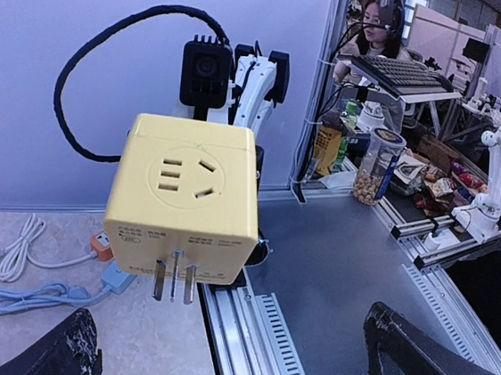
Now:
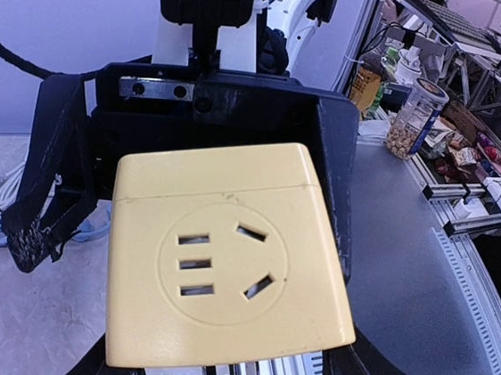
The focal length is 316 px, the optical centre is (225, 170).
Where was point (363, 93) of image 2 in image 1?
[326, 149]
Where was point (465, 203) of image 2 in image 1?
[435, 236]
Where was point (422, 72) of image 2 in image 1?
[386, 116]
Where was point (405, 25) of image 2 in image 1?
[357, 83]
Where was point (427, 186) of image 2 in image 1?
[394, 227]
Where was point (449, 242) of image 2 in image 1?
[421, 275]
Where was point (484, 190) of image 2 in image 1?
[453, 220]
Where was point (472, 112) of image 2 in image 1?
[444, 143]
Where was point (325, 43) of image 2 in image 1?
[285, 110]
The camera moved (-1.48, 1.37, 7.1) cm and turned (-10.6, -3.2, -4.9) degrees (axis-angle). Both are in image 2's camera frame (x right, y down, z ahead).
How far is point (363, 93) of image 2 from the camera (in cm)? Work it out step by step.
In image 1: (326, 149)
Lens distortion: too large to triangulate
Depth by eye ≈ 77.1 cm
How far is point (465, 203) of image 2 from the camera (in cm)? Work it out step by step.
In image 1: (435, 236)
Lens distortion: too large to triangulate
Depth by eye ≈ 67.3 cm
